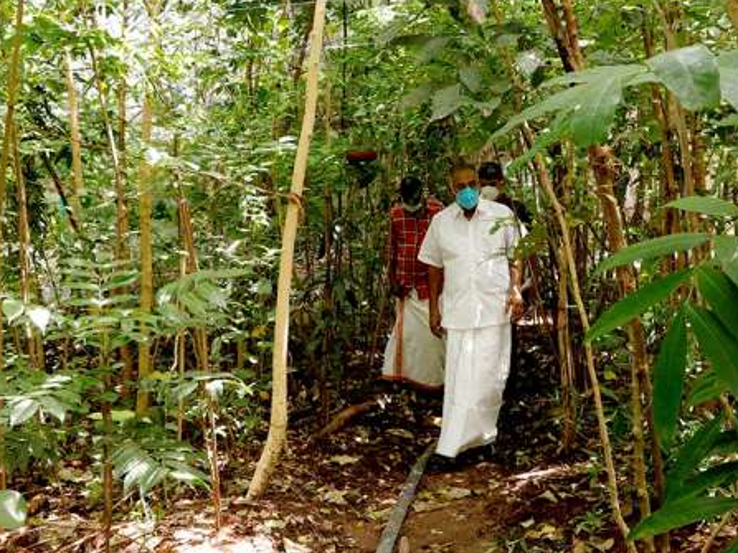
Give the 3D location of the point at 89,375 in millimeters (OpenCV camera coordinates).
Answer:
(-842, 299, 2715)

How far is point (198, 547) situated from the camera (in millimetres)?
3716

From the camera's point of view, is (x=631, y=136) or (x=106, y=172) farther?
(x=106, y=172)

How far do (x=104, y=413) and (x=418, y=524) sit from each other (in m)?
2.28

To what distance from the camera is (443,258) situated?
552 centimetres

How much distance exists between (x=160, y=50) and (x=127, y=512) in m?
2.03

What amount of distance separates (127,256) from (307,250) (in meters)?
2.21

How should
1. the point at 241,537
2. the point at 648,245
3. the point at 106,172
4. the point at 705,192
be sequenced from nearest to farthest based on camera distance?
the point at 648,245
the point at 705,192
the point at 241,537
the point at 106,172

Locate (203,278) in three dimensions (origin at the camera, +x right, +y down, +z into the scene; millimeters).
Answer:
(-477, 5, 2598)

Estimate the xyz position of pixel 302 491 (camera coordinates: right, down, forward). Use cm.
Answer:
(-35, 113, 473)

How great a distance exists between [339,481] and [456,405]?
2.69 feet

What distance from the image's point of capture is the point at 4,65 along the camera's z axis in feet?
12.6

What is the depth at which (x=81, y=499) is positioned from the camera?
433cm

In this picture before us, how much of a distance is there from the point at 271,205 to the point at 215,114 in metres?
0.77

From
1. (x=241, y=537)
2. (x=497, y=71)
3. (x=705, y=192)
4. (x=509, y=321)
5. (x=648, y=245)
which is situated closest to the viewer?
(x=648, y=245)

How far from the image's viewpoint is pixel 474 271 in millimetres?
5331

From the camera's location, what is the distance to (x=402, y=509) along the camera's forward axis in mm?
4583

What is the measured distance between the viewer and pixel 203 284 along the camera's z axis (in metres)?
2.64

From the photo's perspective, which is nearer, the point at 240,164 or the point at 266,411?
the point at 240,164

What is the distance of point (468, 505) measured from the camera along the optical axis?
471cm

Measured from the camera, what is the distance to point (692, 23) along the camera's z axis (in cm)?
351

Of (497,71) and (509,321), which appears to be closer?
(497,71)

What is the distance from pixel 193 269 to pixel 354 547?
1524mm
